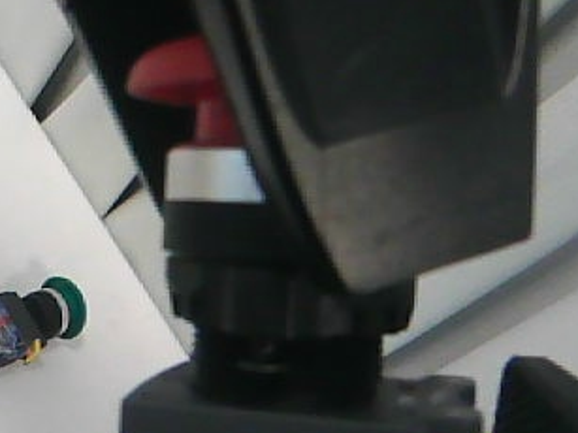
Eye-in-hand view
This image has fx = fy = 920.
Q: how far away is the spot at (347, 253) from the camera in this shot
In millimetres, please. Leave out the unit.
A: 83
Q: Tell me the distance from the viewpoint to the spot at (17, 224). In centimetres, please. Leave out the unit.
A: 59.3
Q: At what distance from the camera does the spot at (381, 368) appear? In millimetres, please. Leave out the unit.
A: 106
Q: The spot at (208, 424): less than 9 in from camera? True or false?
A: True
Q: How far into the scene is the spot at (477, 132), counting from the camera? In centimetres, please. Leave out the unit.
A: 8.5
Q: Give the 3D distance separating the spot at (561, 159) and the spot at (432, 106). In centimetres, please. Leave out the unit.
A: 39.4
